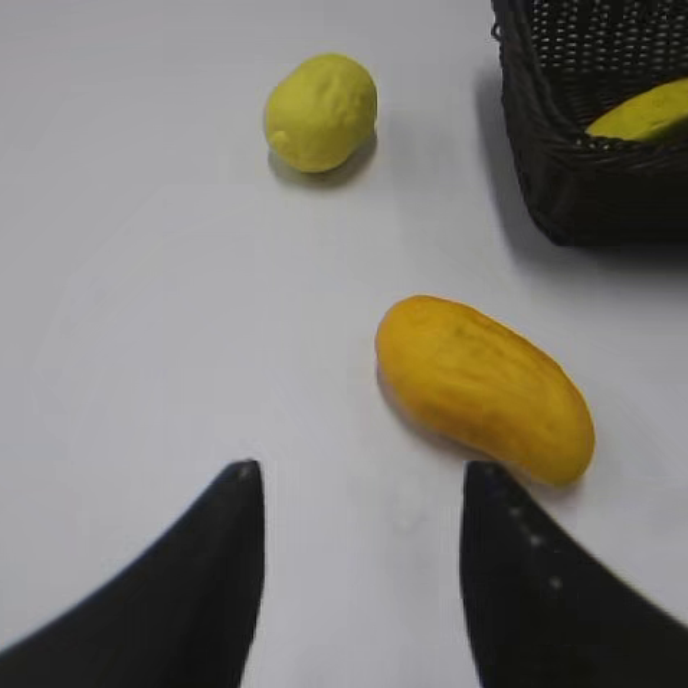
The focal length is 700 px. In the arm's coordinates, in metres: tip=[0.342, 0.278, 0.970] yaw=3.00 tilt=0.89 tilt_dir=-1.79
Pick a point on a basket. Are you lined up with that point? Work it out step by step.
Basket: pixel (664, 187)
Spot straight below the gripper: (302, 656)
Error right in the image ~ 0.176 m
Error up in the image ~ 0.221 m
Image right, in the arm's axes = (cos(yaw), sin(yaw)) = (cos(3.00), sin(3.00)) = (-0.990, 0.141)
Image up, in the arm's axes = (-sin(yaw), cos(yaw)) = (-0.141, -0.990)
Move = error right * image right + error up * image up = 0.176 * (-0.990, 0.141) + 0.221 * (-0.141, -0.990) = (-0.205, -0.194) m
Goal = tip + move = (0.342, 0.278) + (-0.205, -0.194) = (0.137, 0.084) m
Distance to move = sqrt((-0.205)**2 + (-0.194)**2) = 0.282 m
Lined up (within 0.02 m)? 0.282 >= 0.02, so no
